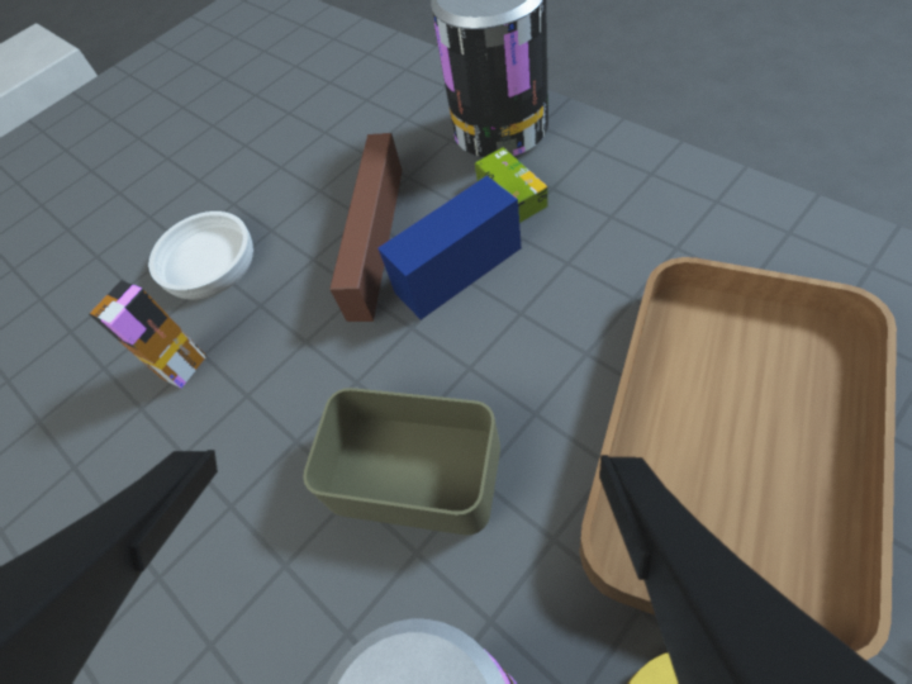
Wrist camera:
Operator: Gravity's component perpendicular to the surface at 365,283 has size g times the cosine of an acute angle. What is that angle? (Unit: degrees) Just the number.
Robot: 88
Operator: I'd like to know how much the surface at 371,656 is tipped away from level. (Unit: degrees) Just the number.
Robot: 1
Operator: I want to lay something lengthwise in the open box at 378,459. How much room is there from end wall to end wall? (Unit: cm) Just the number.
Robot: 9
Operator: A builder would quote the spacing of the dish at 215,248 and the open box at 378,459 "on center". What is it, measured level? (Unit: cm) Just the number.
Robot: 23
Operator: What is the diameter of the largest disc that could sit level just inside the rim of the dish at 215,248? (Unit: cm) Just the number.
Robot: 7
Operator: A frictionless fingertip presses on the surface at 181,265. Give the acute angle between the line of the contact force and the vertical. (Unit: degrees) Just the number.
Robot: 0
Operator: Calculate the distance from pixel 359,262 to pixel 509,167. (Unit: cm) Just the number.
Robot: 13
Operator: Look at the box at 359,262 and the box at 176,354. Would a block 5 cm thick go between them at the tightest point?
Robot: yep
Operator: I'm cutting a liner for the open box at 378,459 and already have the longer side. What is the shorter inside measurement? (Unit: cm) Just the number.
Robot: 6
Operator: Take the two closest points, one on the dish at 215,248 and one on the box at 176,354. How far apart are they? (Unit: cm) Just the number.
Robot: 4
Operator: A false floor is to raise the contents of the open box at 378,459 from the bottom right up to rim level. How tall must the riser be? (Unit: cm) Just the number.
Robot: 3
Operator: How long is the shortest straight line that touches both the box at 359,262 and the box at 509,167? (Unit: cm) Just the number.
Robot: 6
